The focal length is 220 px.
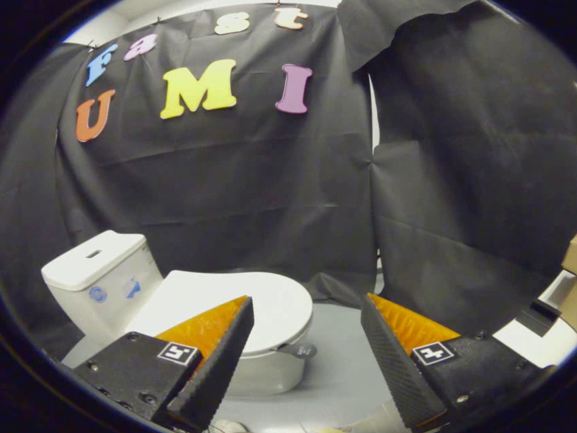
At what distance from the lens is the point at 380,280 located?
1062mm

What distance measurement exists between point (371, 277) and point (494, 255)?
761mm

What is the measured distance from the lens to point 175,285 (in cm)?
58.5

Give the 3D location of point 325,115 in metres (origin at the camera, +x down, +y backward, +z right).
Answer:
(-0.583, -0.975, 0.175)

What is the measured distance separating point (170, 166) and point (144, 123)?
355mm

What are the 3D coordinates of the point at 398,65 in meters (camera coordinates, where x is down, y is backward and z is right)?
(-0.677, -0.560, 0.404)

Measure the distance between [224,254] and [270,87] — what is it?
3.464 feet

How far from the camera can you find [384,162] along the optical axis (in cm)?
85.1

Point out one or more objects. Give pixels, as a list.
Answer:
- bowl [271,372]

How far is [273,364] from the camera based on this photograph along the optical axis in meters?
0.345

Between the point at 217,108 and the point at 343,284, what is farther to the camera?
the point at 343,284

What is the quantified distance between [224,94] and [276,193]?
66.7cm

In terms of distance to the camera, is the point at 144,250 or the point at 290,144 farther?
the point at 290,144

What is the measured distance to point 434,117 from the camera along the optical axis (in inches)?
19.71

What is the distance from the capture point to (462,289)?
46.4 cm

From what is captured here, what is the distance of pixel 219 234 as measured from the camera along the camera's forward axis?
45.42 inches

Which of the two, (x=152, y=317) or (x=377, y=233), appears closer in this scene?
(x=152, y=317)

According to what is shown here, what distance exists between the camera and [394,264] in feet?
2.812
